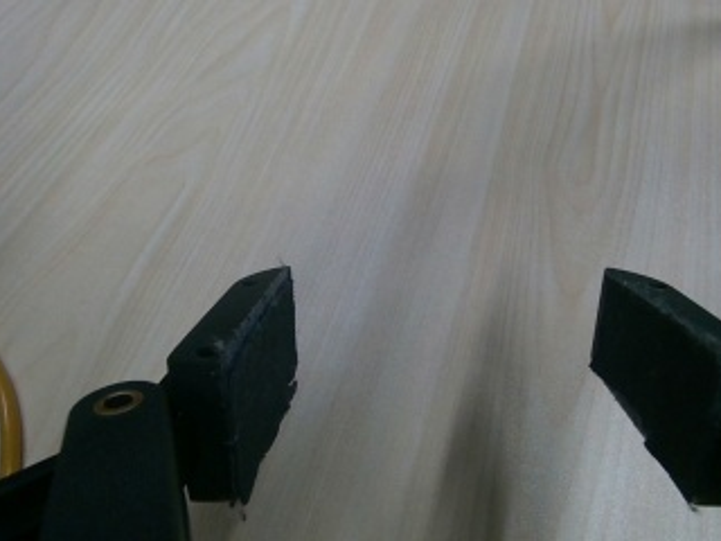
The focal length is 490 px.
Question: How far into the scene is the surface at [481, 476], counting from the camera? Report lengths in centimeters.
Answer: 14.1 centimeters or so.

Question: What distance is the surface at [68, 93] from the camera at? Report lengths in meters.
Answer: Estimated at 0.258 meters.

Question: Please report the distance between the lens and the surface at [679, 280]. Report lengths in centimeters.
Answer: Roughly 16.1 centimeters.

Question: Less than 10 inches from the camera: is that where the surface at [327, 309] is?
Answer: yep

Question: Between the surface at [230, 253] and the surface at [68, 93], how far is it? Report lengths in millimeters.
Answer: Approximately 142 millimeters.

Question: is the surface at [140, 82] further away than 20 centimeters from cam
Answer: yep

